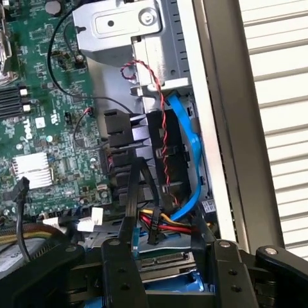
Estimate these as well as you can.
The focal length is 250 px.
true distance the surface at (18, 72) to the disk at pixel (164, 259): 29.8 cm.
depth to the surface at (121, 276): 8.1 cm.
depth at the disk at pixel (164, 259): 19.9 cm.
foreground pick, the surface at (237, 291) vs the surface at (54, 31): The surface at (237, 291).
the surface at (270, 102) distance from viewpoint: 36.3 cm.
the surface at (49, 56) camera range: 31.2 cm.
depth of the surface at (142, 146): 25.4 cm.
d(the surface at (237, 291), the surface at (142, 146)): 18.7 cm.
